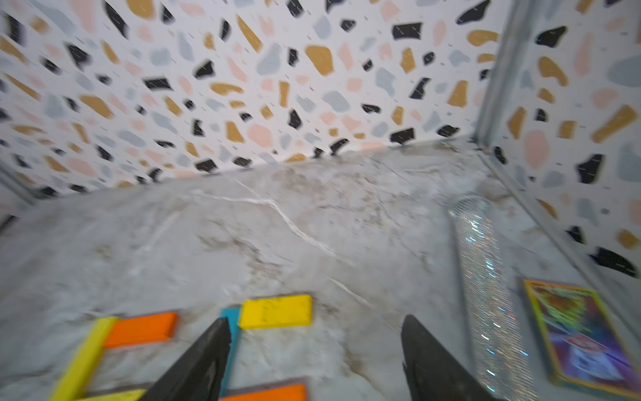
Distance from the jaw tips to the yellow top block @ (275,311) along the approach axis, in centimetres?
12.9

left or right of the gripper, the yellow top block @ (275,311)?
left

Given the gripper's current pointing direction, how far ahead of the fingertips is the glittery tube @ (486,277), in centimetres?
11.9

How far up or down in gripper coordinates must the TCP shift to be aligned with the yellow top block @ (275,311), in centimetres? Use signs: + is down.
15.3

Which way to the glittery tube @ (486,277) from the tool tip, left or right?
right

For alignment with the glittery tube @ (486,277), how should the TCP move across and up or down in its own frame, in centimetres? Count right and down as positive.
(18.1, 9.0)

